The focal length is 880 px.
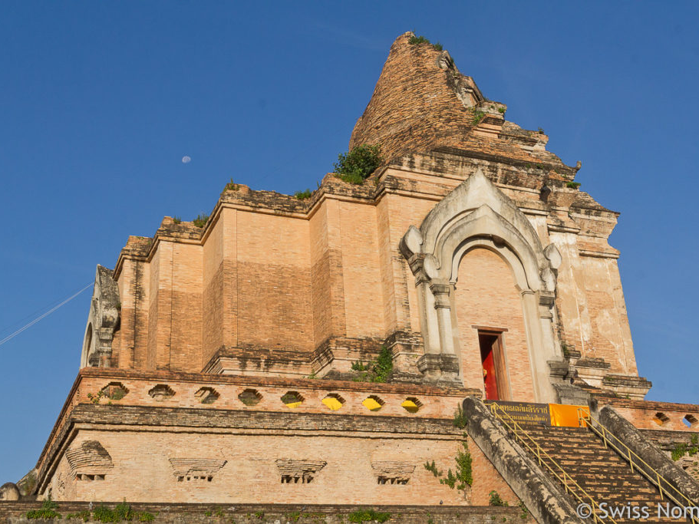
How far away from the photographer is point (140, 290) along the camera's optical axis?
71.8 ft

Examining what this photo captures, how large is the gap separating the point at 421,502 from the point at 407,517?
2.76 m

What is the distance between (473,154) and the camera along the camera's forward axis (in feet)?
67.6

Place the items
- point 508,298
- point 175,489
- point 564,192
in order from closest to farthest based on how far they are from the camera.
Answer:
point 175,489 → point 508,298 → point 564,192

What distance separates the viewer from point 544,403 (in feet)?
55.6

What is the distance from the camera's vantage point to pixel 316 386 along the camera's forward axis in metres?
14.5

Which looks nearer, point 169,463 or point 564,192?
point 169,463

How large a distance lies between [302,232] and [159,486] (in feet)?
28.8

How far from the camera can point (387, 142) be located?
22.7 metres

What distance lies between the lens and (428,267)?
18.0m

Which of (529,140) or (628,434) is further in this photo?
(529,140)

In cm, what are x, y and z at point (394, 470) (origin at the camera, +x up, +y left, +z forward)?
(-338, -72, 1422)

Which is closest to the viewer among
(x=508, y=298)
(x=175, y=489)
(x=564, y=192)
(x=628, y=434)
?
(x=175, y=489)

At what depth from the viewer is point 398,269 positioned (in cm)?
1831

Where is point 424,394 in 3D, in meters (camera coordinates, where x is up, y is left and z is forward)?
(-2.32, -1.32, 15.35)

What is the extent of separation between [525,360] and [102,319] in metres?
10.3

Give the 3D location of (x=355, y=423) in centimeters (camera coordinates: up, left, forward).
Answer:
(-264, -10, 1430)

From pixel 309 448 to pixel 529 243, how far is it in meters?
7.77

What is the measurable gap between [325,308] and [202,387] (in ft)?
17.6

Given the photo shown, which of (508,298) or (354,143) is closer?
(508,298)

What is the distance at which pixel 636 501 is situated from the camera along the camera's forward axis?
43.5 feet

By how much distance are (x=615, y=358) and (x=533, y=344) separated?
4.59 metres

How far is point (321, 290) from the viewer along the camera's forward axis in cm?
1916
